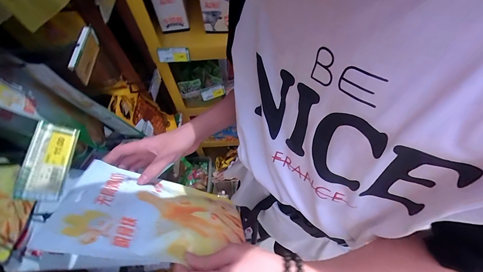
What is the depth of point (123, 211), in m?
0.321
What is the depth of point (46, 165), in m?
0.269
